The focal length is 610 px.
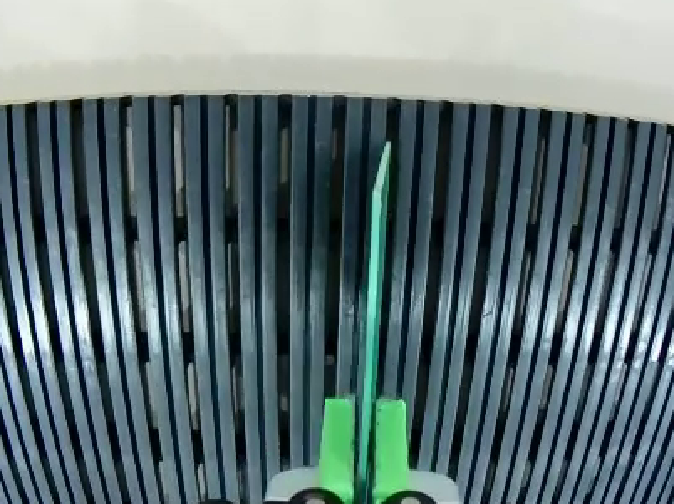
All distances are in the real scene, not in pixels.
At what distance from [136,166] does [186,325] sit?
5.6 centimetres

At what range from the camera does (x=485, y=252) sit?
0.632 ft

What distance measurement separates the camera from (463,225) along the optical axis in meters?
0.189

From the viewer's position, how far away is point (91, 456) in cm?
20.6

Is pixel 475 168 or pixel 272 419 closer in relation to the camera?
pixel 475 168

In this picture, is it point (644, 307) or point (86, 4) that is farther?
point (644, 307)

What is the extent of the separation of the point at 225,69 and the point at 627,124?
133mm

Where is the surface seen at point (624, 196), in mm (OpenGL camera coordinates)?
(97, 19, -187)

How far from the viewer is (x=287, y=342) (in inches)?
7.84

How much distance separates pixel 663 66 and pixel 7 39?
0.233 m

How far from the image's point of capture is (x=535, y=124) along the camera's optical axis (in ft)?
0.580

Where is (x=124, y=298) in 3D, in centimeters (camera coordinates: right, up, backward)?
(-6.9, -1.5, -18.7)

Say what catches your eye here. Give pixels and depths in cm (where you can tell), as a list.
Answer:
- rack [67, 325]: 18.9 cm
- green board [376, 277]

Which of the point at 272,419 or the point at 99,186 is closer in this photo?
the point at 99,186

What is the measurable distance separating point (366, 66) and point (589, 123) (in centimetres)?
7.5

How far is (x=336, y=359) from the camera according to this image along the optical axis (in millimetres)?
199

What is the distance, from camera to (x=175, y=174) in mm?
180

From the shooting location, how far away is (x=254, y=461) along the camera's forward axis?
0.687 ft
